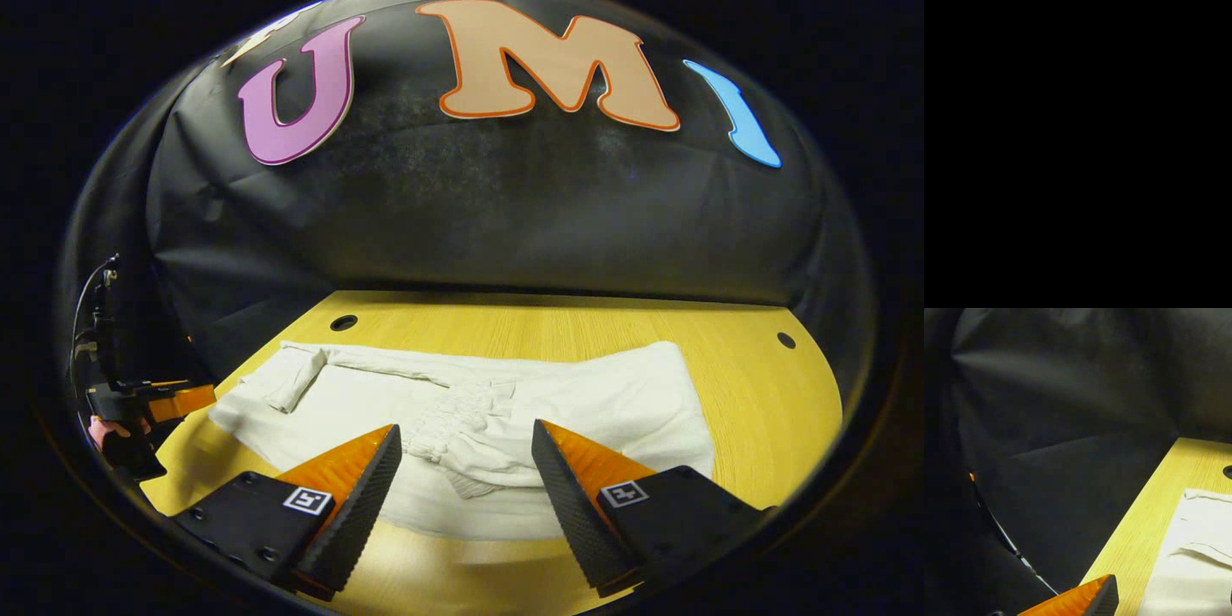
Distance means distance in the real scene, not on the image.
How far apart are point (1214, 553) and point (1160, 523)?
0.272ft

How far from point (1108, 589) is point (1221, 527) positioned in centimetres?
16.6

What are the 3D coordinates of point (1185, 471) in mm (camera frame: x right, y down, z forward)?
(165, 17, 326)

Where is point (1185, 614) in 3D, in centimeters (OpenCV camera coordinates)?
(7.4, 14.6, 13.5)

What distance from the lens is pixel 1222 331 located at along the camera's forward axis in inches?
9.70

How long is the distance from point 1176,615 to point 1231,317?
0.432 metres

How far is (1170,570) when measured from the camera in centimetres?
18.2

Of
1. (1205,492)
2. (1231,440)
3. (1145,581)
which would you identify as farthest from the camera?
(1231,440)

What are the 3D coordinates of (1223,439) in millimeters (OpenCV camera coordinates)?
(269, -56, 367)

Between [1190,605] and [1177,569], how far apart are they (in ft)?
0.149

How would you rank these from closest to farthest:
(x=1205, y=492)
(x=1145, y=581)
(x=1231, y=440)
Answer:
(x=1145, y=581) → (x=1205, y=492) → (x=1231, y=440)

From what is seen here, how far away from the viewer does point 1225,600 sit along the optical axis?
0.131 meters

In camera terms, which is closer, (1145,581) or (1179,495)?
(1145,581)

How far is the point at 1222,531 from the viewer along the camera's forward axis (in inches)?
7.82

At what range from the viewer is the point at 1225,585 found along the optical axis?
0.472 ft

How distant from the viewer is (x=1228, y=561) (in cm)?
15.8

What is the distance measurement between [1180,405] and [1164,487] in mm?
181

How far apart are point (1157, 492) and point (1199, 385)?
0.218m

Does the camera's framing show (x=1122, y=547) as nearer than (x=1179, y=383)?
Yes

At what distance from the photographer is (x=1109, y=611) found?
0.111 m

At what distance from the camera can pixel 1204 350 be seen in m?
0.284

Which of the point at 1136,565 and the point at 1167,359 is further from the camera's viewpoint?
the point at 1167,359

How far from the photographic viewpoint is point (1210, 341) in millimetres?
270
